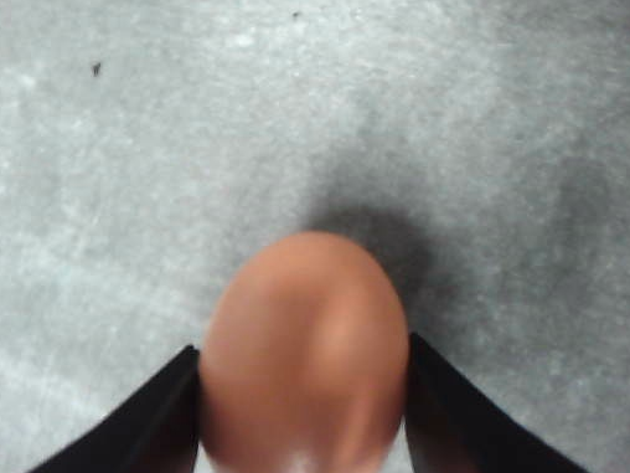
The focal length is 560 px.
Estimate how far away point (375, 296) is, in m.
0.10
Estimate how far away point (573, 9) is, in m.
0.13
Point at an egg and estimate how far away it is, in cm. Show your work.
Pixel: (304, 363)
Edge pixels: (200, 377), (406, 377)
Size in pixels = 406 - 200 = 206 px
True size: about 3.7 cm
Depth = focal length * true size / size in pixels = 560 * 3.7 / 206 = 10.1 cm
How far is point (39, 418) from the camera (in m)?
0.16
